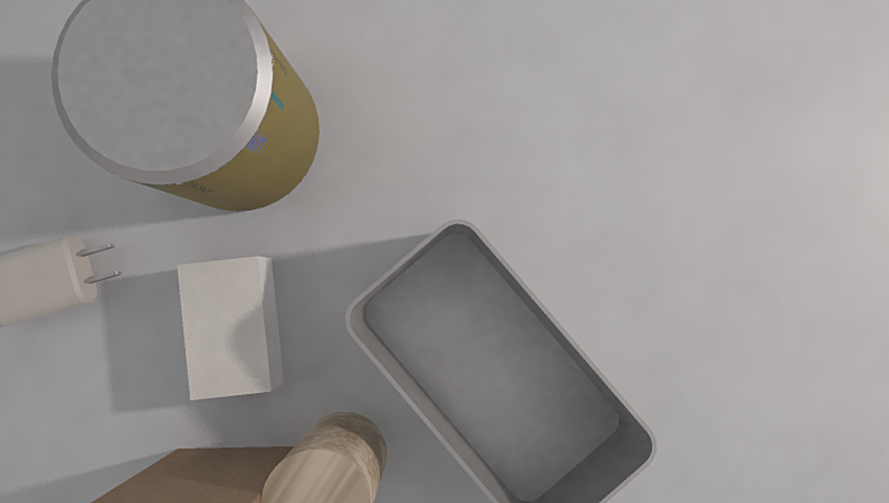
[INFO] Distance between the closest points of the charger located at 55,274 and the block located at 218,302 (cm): 3.1
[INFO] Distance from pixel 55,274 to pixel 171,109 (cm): 13.1
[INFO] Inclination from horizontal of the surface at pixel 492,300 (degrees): 0
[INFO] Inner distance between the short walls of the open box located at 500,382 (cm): 11.8
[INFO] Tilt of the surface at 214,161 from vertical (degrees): 44
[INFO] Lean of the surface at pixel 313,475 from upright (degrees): 90
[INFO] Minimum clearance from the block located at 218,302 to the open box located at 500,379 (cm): 3.9
